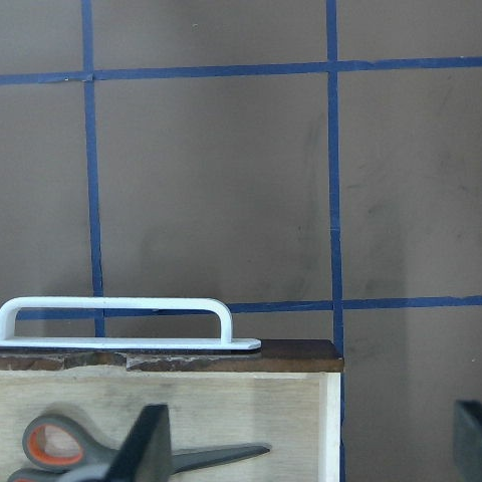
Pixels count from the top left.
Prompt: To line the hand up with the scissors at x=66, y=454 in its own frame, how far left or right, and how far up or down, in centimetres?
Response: 17.4 centimetres to the left / 12.6 centimetres down

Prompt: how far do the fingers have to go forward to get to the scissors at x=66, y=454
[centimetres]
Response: About 19.2 centimetres

